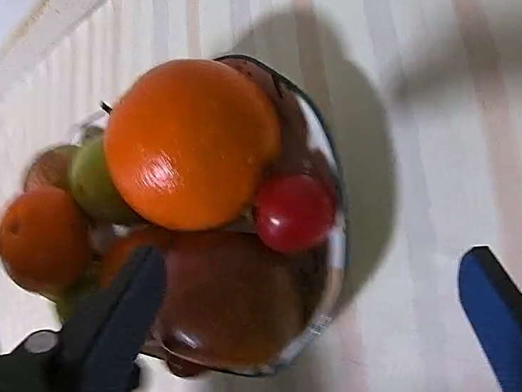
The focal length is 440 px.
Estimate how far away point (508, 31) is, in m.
0.17
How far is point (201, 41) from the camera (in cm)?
26.9
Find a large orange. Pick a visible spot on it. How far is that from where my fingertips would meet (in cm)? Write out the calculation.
Where the fingertips would meet: at (313, 255), depth ≈ 12.9 cm
Large orange: at (192, 139), depth ≈ 15.8 cm
Forward = object depth - fingertip depth = 15.8 - 12.9 = 2.9 cm
Right of the fingertips ≈ -4.4 cm
Down from the fingertips ≈ -3.4 cm
Total distance = sqrt(forward^2 + right^2 + down^2) = sqrt(2.9^2 + (-4.4)^2 + (-3.4)^2) = 6.3 cm
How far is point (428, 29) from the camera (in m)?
0.19
